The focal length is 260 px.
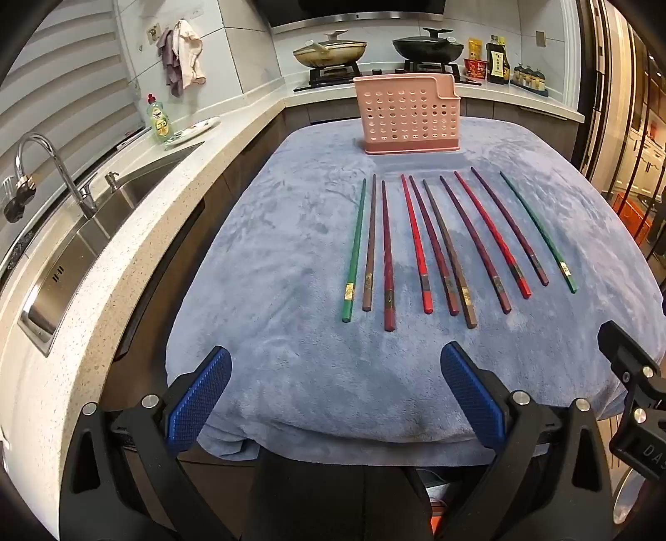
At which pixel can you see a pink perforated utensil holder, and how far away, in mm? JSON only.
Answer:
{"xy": [408, 114], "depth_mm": 367}

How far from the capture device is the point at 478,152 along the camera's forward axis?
1.279ft

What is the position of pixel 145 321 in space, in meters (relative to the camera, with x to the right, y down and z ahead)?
(-0.249, 0.067, 0.267)

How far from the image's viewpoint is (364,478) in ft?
0.65

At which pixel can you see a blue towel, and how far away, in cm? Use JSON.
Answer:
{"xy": [271, 291], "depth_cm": 26.2}

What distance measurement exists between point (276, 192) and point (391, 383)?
33.3 centimetres

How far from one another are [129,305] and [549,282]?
0.47 m

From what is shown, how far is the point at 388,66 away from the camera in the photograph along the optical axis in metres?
1.03

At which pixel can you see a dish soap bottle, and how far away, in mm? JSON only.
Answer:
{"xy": [159, 118], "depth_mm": 686}

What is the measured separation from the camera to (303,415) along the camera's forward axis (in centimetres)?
17.6

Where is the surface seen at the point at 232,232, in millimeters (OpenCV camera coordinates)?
(-145, -55, 347)

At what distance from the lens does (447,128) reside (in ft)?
1.25

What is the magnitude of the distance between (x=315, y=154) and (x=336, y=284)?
338mm

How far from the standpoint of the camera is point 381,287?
24.1 centimetres

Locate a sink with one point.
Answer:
(83, 233)

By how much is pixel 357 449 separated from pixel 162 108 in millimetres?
1157

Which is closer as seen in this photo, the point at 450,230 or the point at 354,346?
the point at 354,346

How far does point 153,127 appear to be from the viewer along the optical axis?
69.9 cm

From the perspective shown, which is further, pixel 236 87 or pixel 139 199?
pixel 236 87

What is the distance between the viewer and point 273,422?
18.2cm
